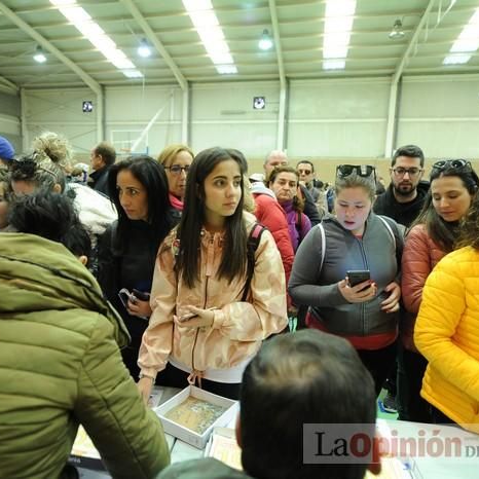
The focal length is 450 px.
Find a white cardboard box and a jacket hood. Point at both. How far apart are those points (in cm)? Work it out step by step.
White cardboard box: pixel (187, 432), depth ≈ 120.9 cm
Jacket hood: pixel (21, 278), depth ≈ 87.2 cm
Offset across the image ≈ 53.5 cm
Depth offset = 120.9 - 87.2 = 33.7 cm
Straight-line distance = √(offset across the image² + depth offset²) = √(53.5² + 33.7²) = 63.2 cm
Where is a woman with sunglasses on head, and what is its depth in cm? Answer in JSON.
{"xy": [424, 260], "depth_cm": 162.6}
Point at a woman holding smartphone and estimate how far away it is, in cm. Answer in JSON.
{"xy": [212, 286], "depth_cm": 145.2}
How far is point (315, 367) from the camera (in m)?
0.729
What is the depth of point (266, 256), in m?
1.448
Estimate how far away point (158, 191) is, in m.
1.635
